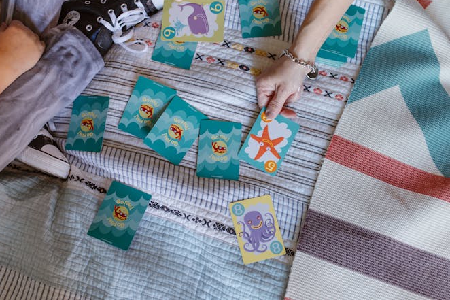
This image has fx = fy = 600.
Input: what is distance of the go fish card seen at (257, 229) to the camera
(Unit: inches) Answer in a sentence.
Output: That's 31.5 inches.
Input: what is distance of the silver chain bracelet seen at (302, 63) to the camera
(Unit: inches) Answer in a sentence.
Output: That's 32.1 inches.
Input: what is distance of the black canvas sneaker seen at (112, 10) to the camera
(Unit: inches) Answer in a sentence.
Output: That's 35.6 inches.
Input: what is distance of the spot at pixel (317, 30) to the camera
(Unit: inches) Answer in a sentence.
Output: That's 31.7 inches.
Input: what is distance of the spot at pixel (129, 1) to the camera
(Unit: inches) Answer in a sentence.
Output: That's 35.7 inches.
